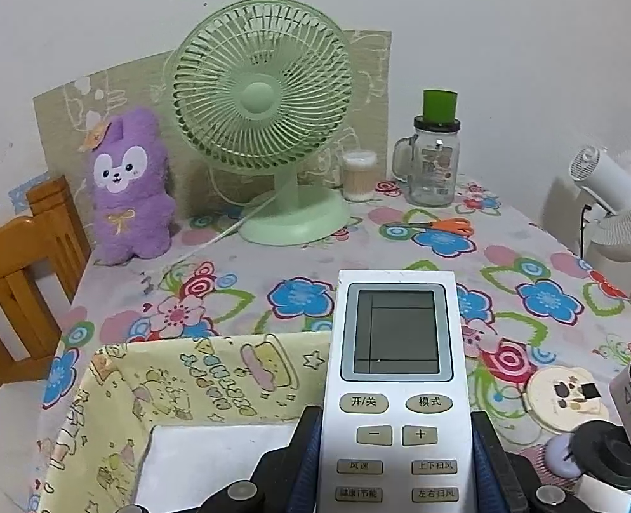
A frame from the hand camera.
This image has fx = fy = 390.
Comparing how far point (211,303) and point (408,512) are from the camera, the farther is point (211,303).
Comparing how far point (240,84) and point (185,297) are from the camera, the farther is point (185,297).
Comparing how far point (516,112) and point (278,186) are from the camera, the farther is point (516,112).
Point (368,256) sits 493 mm from the camera.
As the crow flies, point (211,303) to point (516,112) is 695 mm.
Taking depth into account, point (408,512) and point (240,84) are 408 mm apart.
